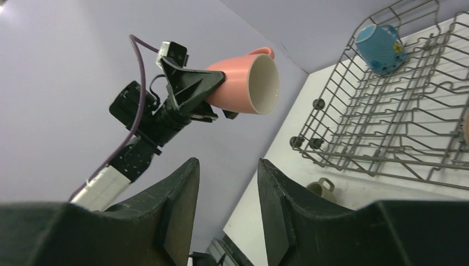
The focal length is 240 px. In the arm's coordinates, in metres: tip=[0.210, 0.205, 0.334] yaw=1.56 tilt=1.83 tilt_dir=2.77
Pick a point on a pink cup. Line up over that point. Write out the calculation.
Pink cup: at (246, 94)
Where the gripper would land: below the picture
Error right in the picture ≈ 0.009 m
Error up in the picture ≈ 0.167 m
Picture right, in the arm's axes = (cos(yaw), sin(yaw)) = (cos(1.56), sin(1.56)) = (0.011, 1.000)
Picture up, in the arm's axes = (-sin(yaw), cos(yaw)) = (-1.000, 0.011)
Move = error right × picture right + error up × picture up = 0.009 × (0.011, 1.000) + 0.167 × (-1.000, 0.011) = (-0.167, 0.011) m
Goal = tip + move = (0.210, 0.205) + (-0.167, 0.011) = (0.043, 0.216) m
Distance to move = √((-0.167)² + 0.011²) = 0.167 m
Lined up to begin with (within 0.02 m)? 0.167 ≥ 0.02, so no
